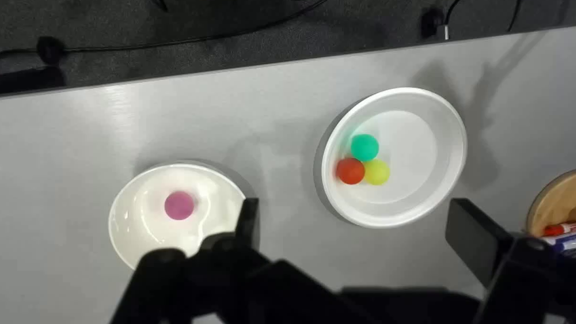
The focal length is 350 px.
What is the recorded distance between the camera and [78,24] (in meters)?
1.03

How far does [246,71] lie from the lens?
1.503 feet

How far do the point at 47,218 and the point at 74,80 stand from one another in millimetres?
759

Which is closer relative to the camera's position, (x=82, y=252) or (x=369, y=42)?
(x=82, y=252)

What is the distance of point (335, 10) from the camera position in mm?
1138

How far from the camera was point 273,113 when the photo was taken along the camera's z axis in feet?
1.59

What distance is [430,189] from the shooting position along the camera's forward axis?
55.1 centimetres

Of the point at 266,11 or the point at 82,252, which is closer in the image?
the point at 82,252

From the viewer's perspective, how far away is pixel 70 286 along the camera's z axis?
53.0 centimetres

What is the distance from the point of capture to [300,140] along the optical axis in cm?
50.8

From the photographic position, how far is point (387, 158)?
53.9cm

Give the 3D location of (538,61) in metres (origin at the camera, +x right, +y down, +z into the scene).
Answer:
(0.374, -0.150, 0.527)

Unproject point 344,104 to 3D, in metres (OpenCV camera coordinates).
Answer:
(0.081, -0.082, 0.499)

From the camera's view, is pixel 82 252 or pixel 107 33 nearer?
pixel 82 252

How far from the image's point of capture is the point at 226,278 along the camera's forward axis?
106 mm

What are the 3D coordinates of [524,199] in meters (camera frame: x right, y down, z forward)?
(0.415, 0.066, 0.616)

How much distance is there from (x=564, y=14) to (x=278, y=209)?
1382mm

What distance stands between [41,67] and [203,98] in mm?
871

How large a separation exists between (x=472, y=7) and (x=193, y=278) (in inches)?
55.33

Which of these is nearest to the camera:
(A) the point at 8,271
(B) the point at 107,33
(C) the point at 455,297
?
(C) the point at 455,297

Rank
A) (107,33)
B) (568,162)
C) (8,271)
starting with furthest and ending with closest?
(107,33) → (568,162) → (8,271)

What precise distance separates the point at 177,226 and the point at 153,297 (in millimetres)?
434

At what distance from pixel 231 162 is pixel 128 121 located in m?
0.15
